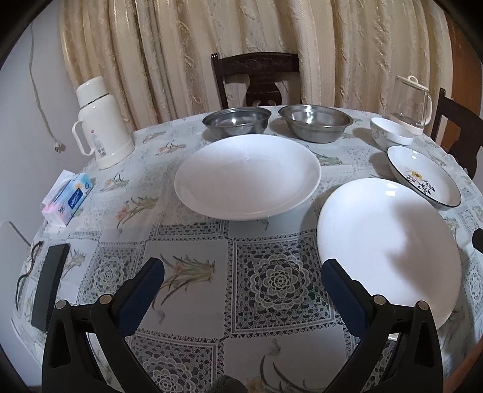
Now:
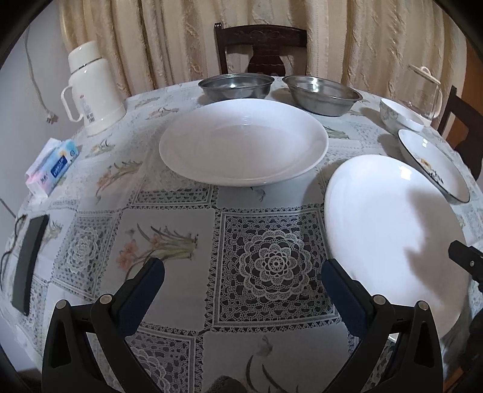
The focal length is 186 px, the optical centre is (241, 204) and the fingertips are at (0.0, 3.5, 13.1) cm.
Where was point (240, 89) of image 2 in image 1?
[241, 127]
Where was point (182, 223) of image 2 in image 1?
[200, 252]
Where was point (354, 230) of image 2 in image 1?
[345, 248]
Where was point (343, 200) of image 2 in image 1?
[335, 222]
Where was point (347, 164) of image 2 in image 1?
[339, 191]
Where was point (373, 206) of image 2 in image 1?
[363, 225]
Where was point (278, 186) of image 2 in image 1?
[280, 217]
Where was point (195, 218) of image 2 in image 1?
[211, 247]
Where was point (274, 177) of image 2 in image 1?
[276, 210]
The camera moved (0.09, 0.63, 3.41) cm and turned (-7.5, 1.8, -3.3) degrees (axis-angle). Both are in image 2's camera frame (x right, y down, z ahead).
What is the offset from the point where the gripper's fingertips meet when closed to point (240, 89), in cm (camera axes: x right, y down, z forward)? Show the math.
Match in image 1: (241, 127)
Lens distortion: too large to triangulate
Depth ≈ 25.6 cm
Right of the camera ≈ -0.2 cm
Down from the camera ≈ -18.3 cm
From the fingertips = (right, down, depth) − fingertips = (-0.2, -18.3, 25.6) − (0.0, 3.5, 13.1) = (-0.2, -21.8, 12.5) cm
Would the fingertips close on that exact spot? no
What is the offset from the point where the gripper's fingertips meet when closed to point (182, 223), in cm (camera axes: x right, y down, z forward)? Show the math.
Match in image 1: (200, 252)
Lens distortion: small
With the camera's turn undone = (200, 252) rotated by (7.5, -1.8, 3.3) degrees = (193, 224)
Shift in x = 193 − 182 = 11 px
Pixels from centre = 193 − 241 = -48 px
Depth = (focal length × move right − pixels from centre × move ahead) ÷ shift = (186 × 0.09 − (-48) × 3.41) ÷ 11 = (16.74 − (-163.68)) ÷ 11 = 180.42 ÷ 11 = 16.4 cm
Right of the camera ≈ -5.5 cm
Down from the camera ≈ 1.7 cm
From the fingertips = (right, down, depth) − fingertips = (-5.5, 1.7, 16.4) − (0.0, 3.5, 13.1) = (-5.5, -1.8, 3.3) cm
Would the fingertips close on that exact spot? no
